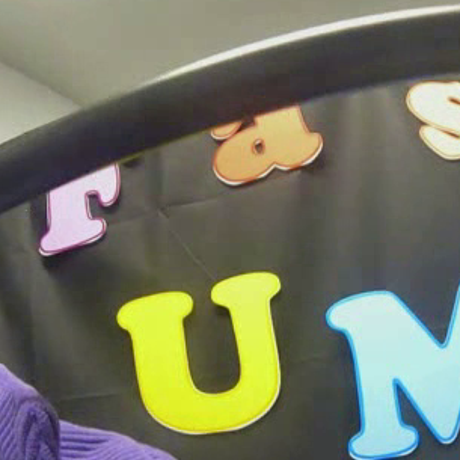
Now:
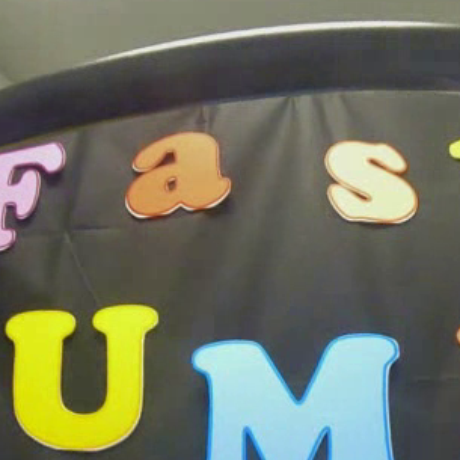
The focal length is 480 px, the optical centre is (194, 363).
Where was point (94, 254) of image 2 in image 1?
[194, 228]
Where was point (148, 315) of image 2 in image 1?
[269, 281]
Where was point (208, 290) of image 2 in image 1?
[325, 247]
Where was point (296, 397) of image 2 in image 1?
[439, 341]
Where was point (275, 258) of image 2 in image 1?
[384, 205]
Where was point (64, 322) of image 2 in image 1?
[180, 302]
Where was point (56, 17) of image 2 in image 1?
[62, 9]
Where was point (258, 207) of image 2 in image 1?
[355, 157]
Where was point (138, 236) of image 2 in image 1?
[236, 203]
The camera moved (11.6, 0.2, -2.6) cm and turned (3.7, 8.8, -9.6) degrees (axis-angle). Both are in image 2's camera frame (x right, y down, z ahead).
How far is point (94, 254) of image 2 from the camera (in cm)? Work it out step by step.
In image 1: (194, 228)
Lens distortion: too large to triangulate
Estimated depth ≈ 100.3 cm
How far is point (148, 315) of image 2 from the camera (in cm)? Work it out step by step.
In image 1: (269, 281)
Lens distortion: too large to triangulate
Estimated depth ≈ 94.0 cm
